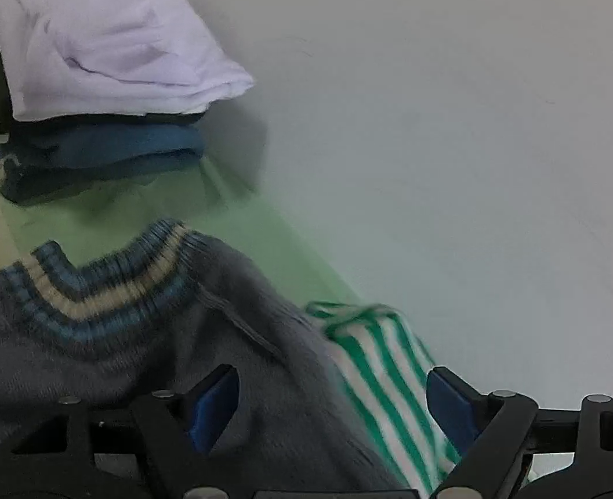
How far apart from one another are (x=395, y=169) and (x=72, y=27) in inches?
11.01

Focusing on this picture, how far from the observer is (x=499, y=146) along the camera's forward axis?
11.95 inches

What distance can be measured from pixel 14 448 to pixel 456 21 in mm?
368

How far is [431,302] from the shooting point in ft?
1.194

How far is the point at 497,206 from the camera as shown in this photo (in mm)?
314

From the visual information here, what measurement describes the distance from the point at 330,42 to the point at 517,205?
221mm

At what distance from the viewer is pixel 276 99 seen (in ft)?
1.349

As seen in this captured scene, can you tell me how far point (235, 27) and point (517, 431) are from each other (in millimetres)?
465

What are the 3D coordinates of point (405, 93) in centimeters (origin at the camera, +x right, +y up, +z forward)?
(8.1, 13.1, 34.0)

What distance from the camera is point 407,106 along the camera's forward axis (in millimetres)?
341

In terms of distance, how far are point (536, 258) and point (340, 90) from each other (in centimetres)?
22.3

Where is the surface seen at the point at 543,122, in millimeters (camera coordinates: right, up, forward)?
(175, 97, 279)

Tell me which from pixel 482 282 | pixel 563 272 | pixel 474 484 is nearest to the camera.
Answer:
pixel 474 484

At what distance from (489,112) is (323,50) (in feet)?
0.541

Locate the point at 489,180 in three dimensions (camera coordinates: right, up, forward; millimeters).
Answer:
(142, 55, 315)

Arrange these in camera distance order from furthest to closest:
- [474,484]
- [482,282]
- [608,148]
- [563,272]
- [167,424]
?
[482,282]
[563,272]
[608,148]
[167,424]
[474,484]

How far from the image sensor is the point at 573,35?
0.814 feet

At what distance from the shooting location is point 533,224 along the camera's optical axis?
29.9 centimetres

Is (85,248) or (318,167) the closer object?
(85,248)

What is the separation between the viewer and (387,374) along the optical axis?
229mm

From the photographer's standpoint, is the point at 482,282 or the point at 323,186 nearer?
the point at 482,282

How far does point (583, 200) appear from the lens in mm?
272

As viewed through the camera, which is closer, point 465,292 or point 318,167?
point 465,292
